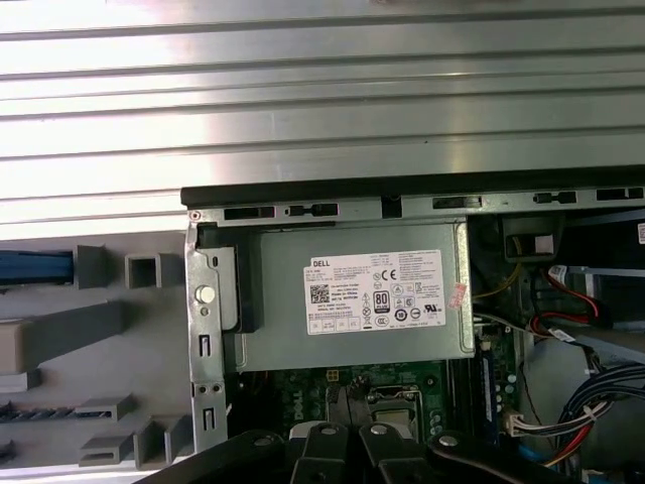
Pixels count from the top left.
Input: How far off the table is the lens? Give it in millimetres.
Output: ~376 millimeters
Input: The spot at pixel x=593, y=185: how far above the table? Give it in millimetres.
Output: ~165 millimeters
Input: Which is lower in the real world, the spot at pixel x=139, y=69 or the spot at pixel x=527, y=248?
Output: The spot at pixel x=139, y=69
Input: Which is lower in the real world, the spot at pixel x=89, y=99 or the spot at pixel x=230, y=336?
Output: The spot at pixel x=89, y=99
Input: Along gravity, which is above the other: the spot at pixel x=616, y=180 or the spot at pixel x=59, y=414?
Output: The spot at pixel x=616, y=180
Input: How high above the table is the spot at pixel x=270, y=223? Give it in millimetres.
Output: ~165 millimeters
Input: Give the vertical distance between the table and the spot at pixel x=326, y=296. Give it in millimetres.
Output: ~155 millimeters
